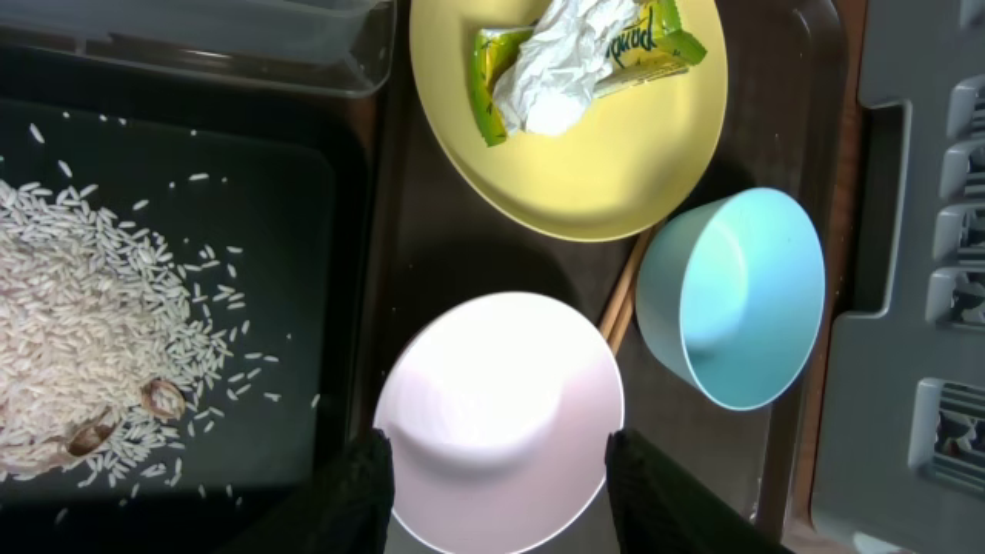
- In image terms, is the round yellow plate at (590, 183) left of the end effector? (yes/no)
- No.
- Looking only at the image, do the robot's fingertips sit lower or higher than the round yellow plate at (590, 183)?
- Lower.
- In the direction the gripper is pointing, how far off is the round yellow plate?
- 20.3 centimeters.
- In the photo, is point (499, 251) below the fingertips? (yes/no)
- No.
